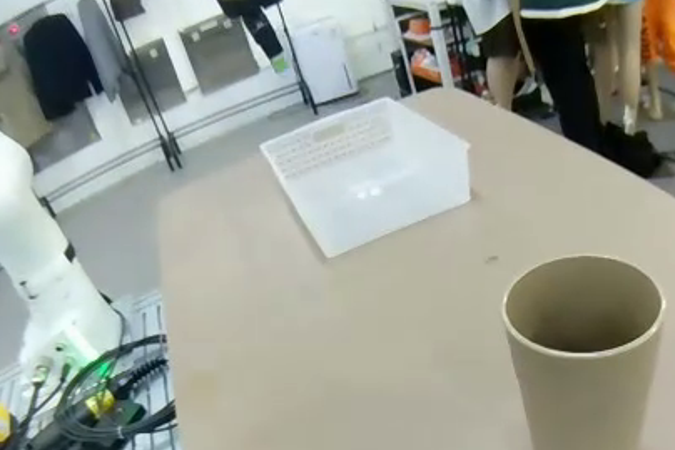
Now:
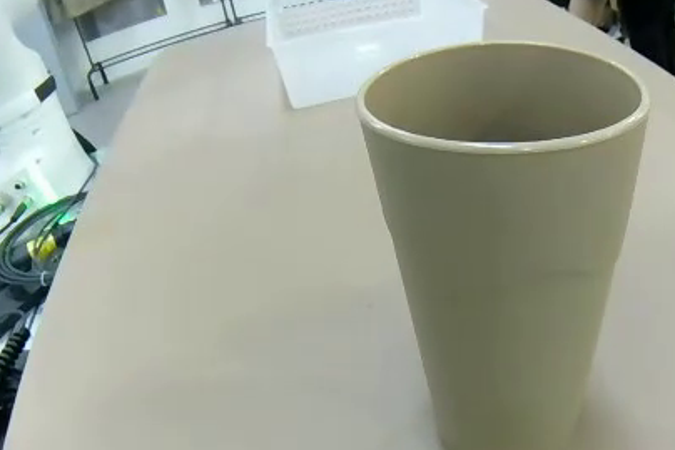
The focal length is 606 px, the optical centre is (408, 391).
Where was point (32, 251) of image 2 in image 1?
[94, 407]
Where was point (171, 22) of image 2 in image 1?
[107, 146]
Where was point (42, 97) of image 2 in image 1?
[70, 261]
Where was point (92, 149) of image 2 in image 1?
[109, 300]
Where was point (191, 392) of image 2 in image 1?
out of view
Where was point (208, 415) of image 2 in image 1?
out of view
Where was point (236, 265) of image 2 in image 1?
[347, 407]
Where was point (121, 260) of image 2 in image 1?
[239, 415]
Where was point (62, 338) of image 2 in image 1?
out of view
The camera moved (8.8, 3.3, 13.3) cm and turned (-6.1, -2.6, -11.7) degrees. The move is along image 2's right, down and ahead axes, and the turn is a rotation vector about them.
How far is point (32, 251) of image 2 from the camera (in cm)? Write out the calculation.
In image 1: (94, 407)
Lens distortion: too large to triangulate
Depth by eye: about 67.2 cm
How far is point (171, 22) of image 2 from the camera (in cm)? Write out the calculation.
In image 1: (107, 146)
Lens distortion: too large to triangulate
Depth by eye: about 316.6 cm
